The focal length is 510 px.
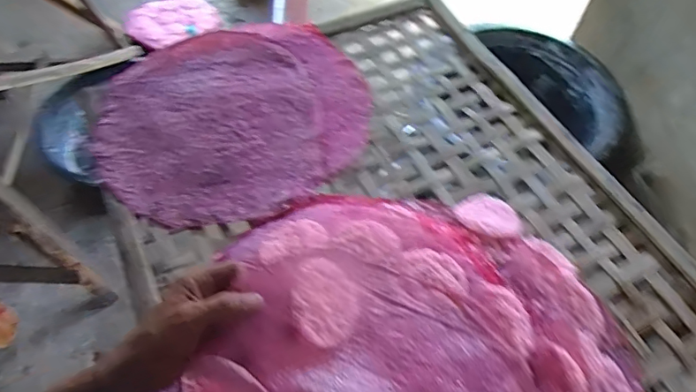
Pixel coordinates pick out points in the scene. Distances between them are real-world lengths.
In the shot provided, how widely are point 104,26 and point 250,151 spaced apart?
1627mm

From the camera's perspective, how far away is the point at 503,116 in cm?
73.8

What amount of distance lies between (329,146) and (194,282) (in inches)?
12.90

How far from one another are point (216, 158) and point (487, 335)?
416 millimetres

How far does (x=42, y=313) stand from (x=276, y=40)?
4.190ft

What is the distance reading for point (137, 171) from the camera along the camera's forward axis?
69.8 centimetres

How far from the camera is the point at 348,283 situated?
19.90 inches

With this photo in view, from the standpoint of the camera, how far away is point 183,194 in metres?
0.672

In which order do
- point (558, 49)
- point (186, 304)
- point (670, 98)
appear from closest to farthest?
point (186, 304) < point (670, 98) < point (558, 49)

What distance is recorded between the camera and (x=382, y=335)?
0.495m

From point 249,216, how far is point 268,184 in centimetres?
5.4

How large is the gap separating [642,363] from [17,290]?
169.5 centimetres

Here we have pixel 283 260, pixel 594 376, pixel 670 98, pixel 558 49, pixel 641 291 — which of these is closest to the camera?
pixel 283 260

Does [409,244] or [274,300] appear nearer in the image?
[274,300]

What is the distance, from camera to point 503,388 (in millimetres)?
491

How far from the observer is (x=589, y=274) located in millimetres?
612

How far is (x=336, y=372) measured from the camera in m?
0.458

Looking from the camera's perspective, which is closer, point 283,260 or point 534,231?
point 283,260

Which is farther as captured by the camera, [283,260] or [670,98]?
[670,98]

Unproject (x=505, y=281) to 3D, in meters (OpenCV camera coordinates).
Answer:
(0.175, 0.095, 0.569)

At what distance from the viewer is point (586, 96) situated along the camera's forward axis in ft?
5.843

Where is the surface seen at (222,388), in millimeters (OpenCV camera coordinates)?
(-116, 177, 473)

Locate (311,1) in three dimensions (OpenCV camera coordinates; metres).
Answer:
(-0.184, -0.980, 2.575)
